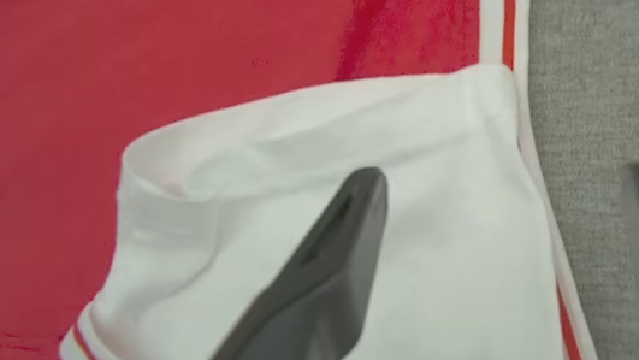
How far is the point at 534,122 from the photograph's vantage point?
6.59 inches

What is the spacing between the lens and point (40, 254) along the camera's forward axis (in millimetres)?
228

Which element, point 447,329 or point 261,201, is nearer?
point 447,329

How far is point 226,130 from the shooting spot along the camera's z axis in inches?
7.24

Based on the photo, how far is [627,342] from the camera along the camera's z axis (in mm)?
145

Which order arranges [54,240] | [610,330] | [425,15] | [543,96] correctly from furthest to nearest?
[54,240]
[425,15]
[543,96]
[610,330]

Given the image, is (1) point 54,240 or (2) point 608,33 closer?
(2) point 608,33

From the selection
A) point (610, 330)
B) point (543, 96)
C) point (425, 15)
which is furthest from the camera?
point (425, 15)

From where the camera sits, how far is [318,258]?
8.9 cm

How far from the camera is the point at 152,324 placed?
188 millimetres

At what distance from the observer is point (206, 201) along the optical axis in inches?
7.11

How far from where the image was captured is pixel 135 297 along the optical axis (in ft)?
0.620

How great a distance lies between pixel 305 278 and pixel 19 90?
201 mm

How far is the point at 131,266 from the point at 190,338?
0.027m

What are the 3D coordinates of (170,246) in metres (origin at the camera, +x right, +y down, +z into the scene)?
(-0.040, 0.018, 0.186)

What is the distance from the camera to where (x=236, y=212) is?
18.1 centimetres

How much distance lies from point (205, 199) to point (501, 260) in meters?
0.084

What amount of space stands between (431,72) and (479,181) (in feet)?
0.140

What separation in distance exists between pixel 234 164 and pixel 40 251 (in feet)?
0.283

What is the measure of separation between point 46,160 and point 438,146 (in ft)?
0.472

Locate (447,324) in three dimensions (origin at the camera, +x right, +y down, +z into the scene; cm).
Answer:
(3.3, 3.8, 15.6)

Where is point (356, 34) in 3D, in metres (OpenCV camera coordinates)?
(0.012, -0.047, 0.195)

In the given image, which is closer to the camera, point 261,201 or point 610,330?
point 610,330
